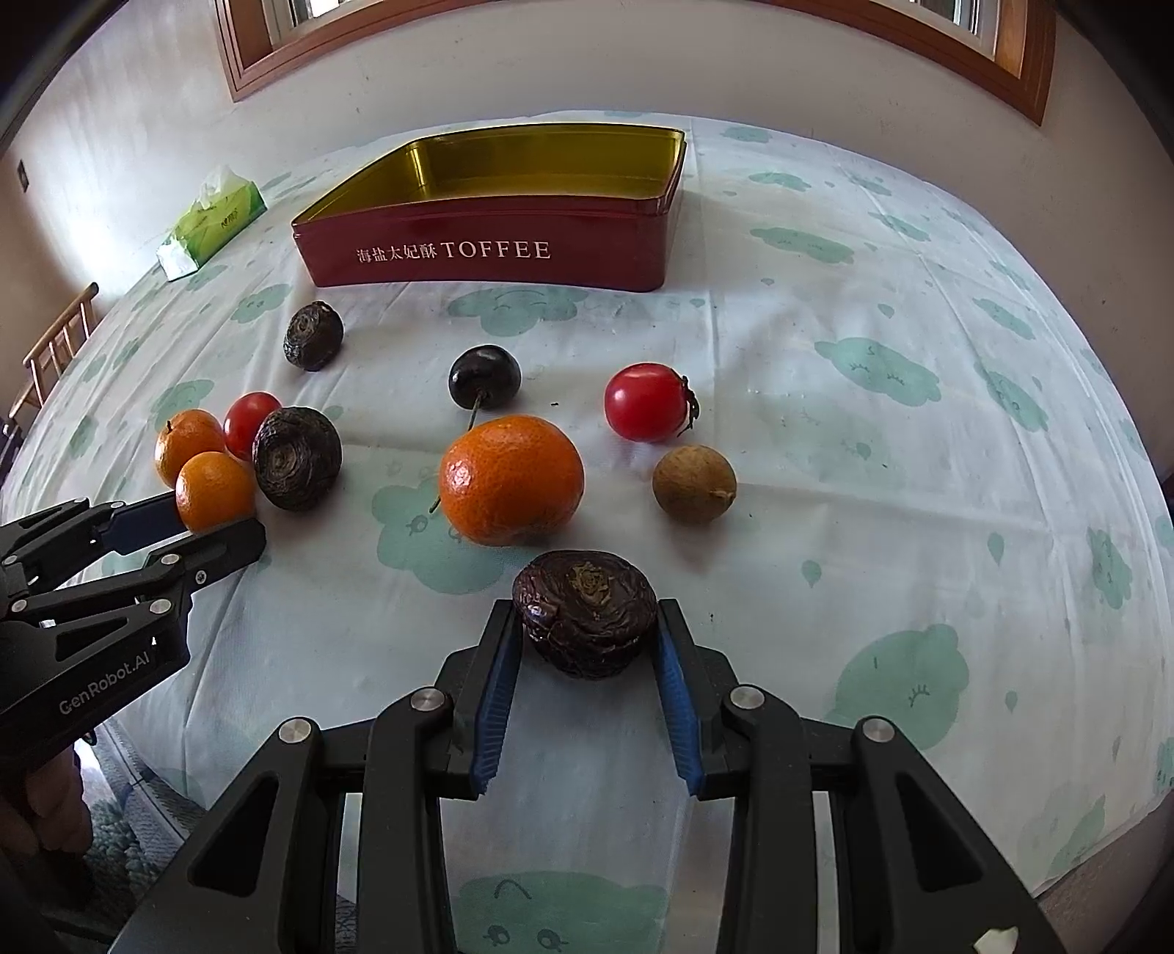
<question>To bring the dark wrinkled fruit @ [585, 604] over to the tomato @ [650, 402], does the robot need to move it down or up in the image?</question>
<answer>up</answer>
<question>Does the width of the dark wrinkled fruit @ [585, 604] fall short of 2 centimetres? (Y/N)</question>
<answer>N.</answer>
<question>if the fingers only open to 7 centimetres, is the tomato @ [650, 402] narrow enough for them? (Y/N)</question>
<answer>Y.</answer>
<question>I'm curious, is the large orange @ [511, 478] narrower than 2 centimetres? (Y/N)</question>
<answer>N.</answer>
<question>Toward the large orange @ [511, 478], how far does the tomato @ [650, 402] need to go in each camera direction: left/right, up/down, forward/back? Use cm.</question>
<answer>4.0 to the left, then 2.6 down, then 3.1 back</answer>
